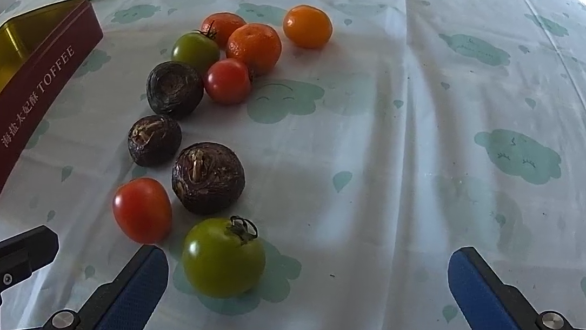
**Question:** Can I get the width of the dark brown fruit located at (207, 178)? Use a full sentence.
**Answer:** Measured across, the dark brown fruit located at (207, 178) comes to 3.9 centimeters.

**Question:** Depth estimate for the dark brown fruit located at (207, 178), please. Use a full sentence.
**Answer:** The distance from the camera to the dark brown fruit located at (207, 178) comes out to 16.3 centimeters.

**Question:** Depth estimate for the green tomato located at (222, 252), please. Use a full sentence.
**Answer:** Relative to the camera, the green tomato located at (222, 252) sits at a depth of 12.7 centimeters.

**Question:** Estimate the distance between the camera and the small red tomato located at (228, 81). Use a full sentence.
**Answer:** The range from the camera to the small red tomato located at (228, 81) is 21.0 centimeters.

